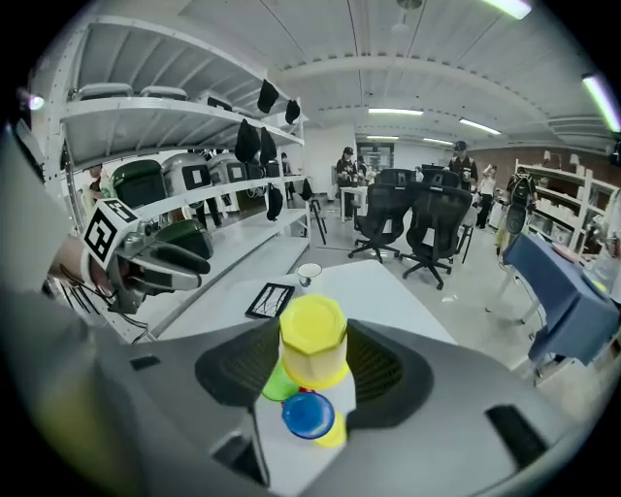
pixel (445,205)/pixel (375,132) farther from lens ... pixel (375,132)
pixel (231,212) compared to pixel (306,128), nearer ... pixel (231,212)
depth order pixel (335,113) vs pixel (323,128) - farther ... pixel (323,128)
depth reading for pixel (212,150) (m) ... 1.08
